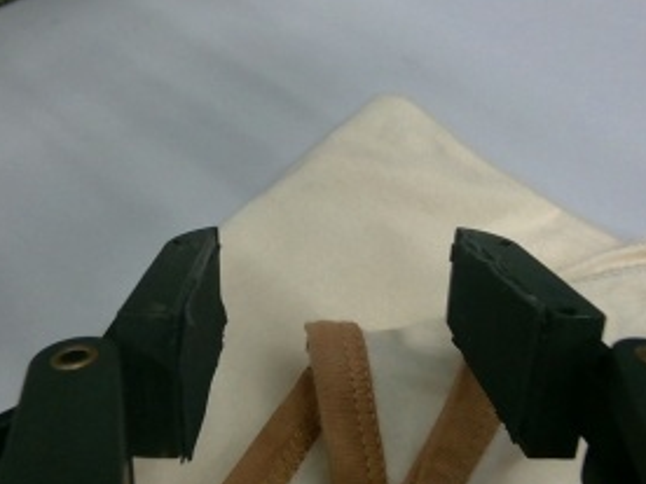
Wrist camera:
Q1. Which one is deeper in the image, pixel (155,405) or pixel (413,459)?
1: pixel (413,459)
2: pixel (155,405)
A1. 1

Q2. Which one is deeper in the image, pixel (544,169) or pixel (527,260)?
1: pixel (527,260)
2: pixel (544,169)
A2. 2

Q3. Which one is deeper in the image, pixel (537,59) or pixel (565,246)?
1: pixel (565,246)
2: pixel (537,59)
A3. 2

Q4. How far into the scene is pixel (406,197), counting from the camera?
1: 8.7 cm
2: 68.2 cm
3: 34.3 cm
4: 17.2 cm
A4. 4

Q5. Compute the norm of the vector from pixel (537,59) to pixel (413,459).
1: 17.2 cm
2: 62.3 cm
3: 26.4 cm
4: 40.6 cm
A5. 1

